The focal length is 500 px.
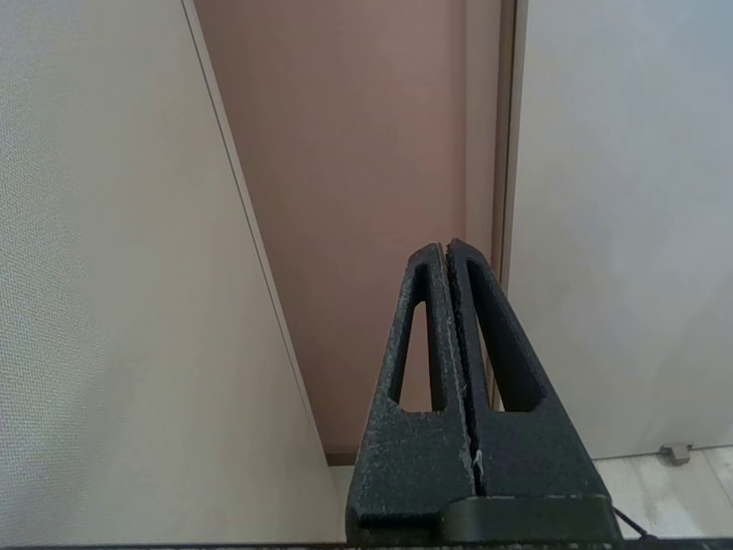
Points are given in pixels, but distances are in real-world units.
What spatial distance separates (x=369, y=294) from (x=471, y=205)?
20.0 cm

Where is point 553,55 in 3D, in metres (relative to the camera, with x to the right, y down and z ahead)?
(0.179, -0.210, 0.465)

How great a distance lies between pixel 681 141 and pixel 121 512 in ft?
1.93

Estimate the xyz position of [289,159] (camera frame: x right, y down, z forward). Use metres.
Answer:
(-0.090, -0.137, 0.601)

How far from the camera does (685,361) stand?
2.275 ft

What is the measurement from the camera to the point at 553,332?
2.198ft

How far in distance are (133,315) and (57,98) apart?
123mm

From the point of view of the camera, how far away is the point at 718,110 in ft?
1.58

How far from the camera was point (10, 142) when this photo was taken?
224mm

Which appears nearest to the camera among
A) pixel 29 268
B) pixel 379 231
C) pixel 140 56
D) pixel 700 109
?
pixel 29 268

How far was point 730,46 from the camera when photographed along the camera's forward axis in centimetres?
44.7

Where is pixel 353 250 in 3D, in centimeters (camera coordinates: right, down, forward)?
(-1.7, -3.2, 66.8)

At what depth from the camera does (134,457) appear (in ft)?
0.98

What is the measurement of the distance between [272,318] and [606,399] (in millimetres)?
526

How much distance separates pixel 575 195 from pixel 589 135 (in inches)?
2.72

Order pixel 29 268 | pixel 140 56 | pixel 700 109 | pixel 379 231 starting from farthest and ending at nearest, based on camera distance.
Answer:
pixel 379 231 > pixel 700 109 > pixel 140 56 > pixel 29 268

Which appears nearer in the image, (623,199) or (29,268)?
(29,268)

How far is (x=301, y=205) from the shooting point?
0.64 m

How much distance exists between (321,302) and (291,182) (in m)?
0.19

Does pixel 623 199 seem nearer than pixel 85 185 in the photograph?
No

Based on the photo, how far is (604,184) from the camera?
53.6 centimetres

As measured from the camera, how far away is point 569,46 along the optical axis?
0.46 meters

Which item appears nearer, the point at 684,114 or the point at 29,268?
the point at 29,268
